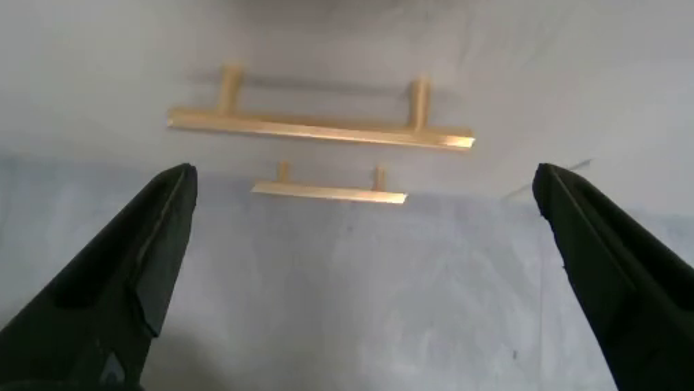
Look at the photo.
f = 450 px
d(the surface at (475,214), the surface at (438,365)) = 8 inches
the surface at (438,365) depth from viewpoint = 23 inches
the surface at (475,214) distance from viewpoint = 24 inches
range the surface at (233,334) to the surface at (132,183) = 10 inches
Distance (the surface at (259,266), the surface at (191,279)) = 4 inches
